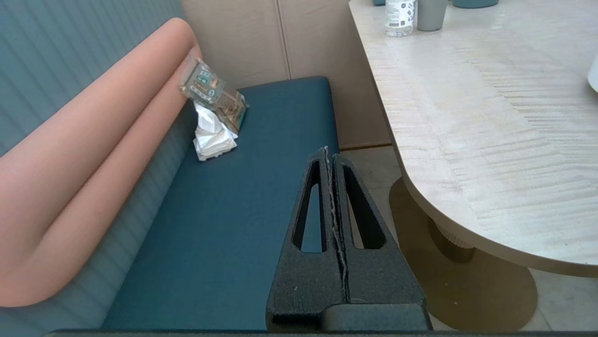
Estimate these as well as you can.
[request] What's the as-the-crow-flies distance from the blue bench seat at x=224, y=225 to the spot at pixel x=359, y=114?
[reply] About 40.6 in.
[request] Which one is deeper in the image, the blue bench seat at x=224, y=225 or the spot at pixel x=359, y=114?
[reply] The spot at pixel x=359, y=114.
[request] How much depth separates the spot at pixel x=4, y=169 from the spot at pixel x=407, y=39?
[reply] About 11.4 in.
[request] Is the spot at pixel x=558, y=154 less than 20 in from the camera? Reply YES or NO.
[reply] YES.
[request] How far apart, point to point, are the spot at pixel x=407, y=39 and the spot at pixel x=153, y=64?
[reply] About 26.7 in.
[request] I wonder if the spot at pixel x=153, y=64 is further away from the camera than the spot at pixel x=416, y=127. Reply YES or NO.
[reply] YES.
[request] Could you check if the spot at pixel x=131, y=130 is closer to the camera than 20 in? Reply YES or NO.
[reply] NO.
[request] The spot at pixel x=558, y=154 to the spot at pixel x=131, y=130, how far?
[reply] About 32.2 in.
